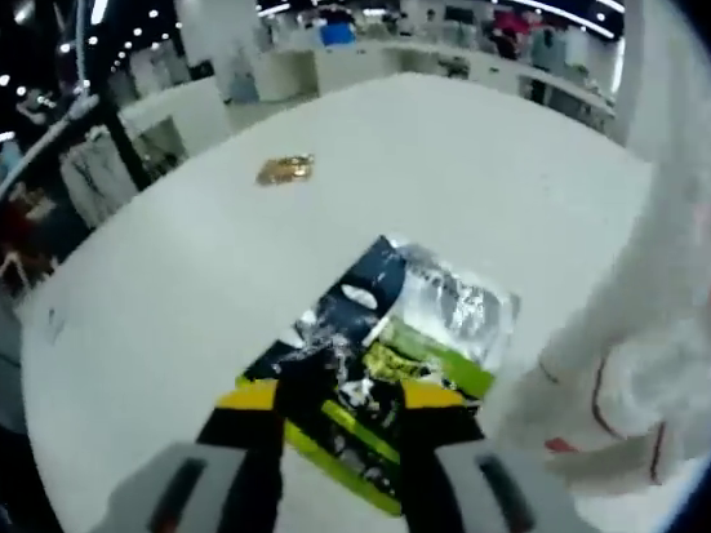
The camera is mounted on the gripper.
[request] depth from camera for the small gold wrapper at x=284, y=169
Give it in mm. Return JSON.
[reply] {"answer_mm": 299}
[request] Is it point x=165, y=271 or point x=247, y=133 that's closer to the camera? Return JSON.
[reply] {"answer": "point x=165, y=271"}
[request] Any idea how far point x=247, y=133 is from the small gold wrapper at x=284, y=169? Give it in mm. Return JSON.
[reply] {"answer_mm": 187}
